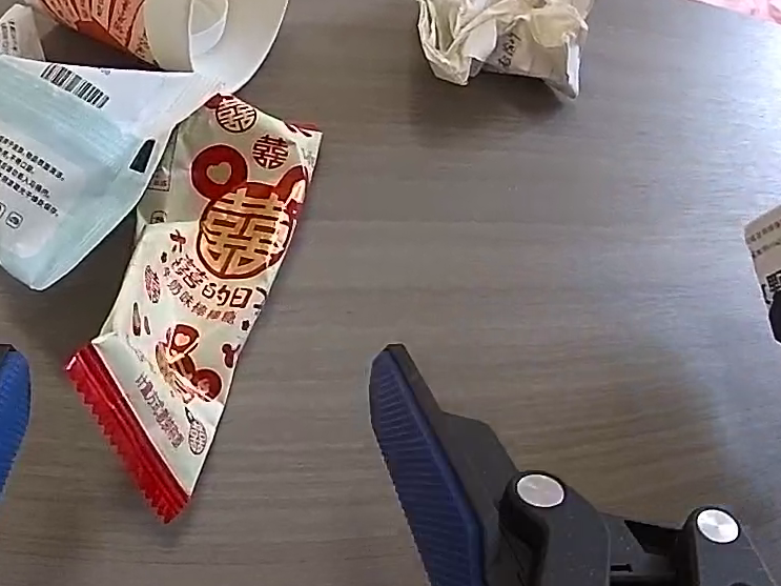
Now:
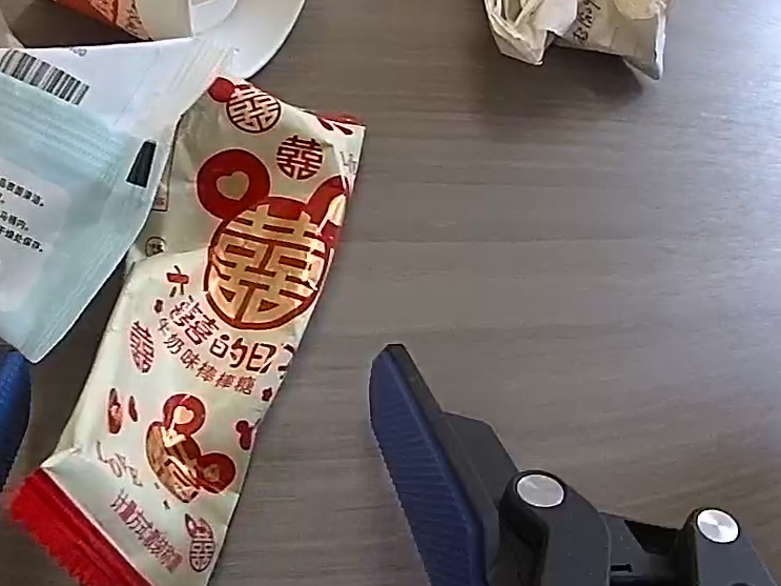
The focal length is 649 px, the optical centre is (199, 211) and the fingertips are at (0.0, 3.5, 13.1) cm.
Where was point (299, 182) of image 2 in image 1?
[269, 171]
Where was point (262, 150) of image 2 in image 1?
[241, 147]
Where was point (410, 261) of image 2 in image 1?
[360, 235]
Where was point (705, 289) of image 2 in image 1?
[611, 265]
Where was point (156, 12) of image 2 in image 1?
[162, 41]
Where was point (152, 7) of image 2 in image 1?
[159, 37]
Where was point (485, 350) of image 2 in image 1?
[422, 305]
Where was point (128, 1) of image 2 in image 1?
[140, 31]
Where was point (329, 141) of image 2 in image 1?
[293, 140]
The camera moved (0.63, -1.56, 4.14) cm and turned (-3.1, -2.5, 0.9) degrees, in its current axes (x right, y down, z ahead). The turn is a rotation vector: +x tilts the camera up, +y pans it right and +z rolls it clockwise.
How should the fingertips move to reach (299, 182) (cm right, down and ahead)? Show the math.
Match in image 1: (269, 171)
Lens distortion: small
Without the rotation = (269, 171) rotated by (3.1, 2.5, -0.9) degrees = (297, 134)
Parallax in y = 134 − 182 = -48 px
Pixels from centre = 134 − 211 = -77 px
Depth = (focal length × move down − pixels from centre × move ahead) ÷ parallax = (649 × (-1.56) − (-77) × 4.14) ÷ (-48) = (-1012.44 − (-318.78)) ÷ (-48) = -693.66 ÷ (-48) = 14.5 cm
Right of the camera = (x − centre x) × depth ÷ focal length = (299 − 199) × 14.5 ÷ 649 = 2.2 cm
Down from the camera = (y − centre y) × depth ÷ focal length = (182 − 211) × 14.5 ÷ 649 = -0.6 cm
Offset = (right, down, depth) − fingertips = (2.2, -0.6, 14.5) − (0.0, 3.5, 13.1) = (2.2, -4.1, 1.4) cm
Between the fingers? no
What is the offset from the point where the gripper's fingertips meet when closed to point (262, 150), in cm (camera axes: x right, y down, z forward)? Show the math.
Match in image 1: (241, 147)
Lens distortion: small
Without the rotation = (241, 147) rotated by (3.1, 2.5, -0.9) degrees = (269, 110)
Parallax in y = 110 − 150 = -40 px
Pixels from centre = 110 − 211 = -101 px
Depth = (focal length × move down − pixels from centre × move ahead) ÷ parallax = (649 × (-1.56) − (-101) × 4.14) ÷ (-40) = (-1012.44 − (-418.14)) ÷ (-40) = -594.3 ÷ (-40) = 14.9 cm
Right of the camera = (x − centre x) × depth ÷ focal length = (262 − 199) × 14.9 ÷ 649 = 1.4 cm
Down from the camera = (y − centre y) × depth ÷ focal length = (150 − 211) × 14.9 ÷ 649 = -1.4 cm
Offset = (right, down, depth) − fingertips = (1.4, -1.4, 14.9) − (0.0, 3.5, 13.1) = (1.4, -4.9, 1.8) cm
Between the fingers? no
